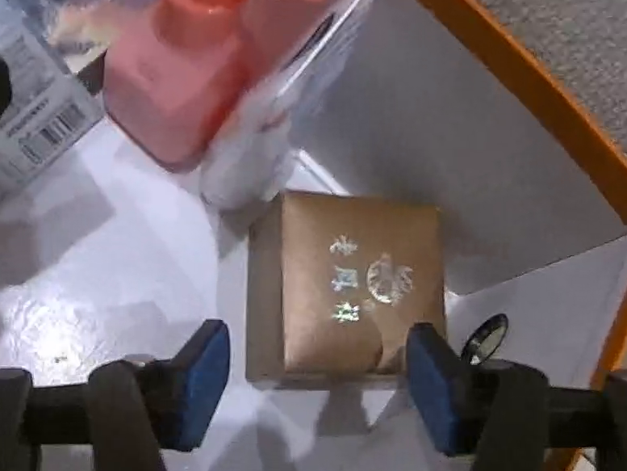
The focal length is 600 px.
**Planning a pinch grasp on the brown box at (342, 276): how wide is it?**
Edge to edge, the brown box at (342, 276) spans 2.8 inches.

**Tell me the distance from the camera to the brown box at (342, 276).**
The brown box at (342, 276) has a depth from the camera of 7.8 inches.

